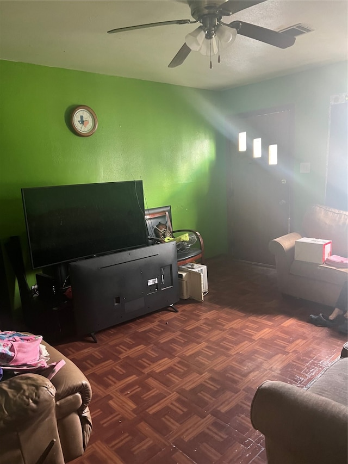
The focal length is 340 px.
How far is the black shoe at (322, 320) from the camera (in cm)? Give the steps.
Opposite edges: (309, 317), (335, 323)
Real size across the view ≈ 23.5 cm
Size in pixels = √((335 − 309)² + (323 − 317)²) = 27 px
Distance from the camera = focal length × real size ÷ size in pixels = 340 × 23.5 ÷ 27 = 295.9 cm
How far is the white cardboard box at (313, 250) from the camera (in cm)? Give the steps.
Opposite edges: (294, 251), (331, 251)
Real size across the view ≈ 35.8 cm
Size in pixels = 331 − 294 = 37 px
Distance from the camera = focal length × real size ÷ size in pixels = 340 × 35.8 ÷ 37 = 329.0 cm
